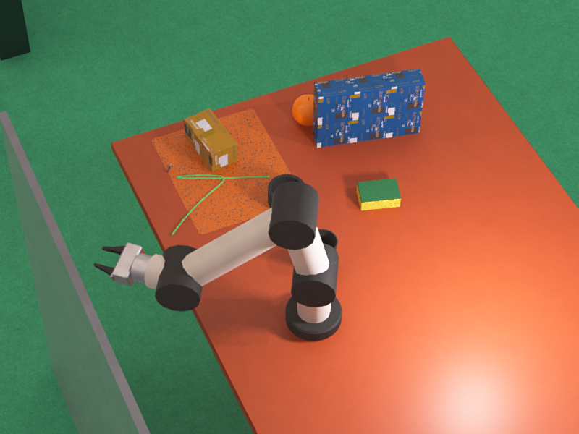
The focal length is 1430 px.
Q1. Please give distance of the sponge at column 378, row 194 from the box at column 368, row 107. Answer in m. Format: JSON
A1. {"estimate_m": 0.23}

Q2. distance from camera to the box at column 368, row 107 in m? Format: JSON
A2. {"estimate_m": 3.59}

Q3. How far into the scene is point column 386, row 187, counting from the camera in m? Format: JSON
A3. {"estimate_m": 3.53}

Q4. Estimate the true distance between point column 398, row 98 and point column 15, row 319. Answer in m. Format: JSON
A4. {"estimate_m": 1.53}

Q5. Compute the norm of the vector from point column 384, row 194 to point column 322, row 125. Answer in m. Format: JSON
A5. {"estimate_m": 0.25}

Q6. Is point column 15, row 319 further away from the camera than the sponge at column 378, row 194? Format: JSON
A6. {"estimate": true}

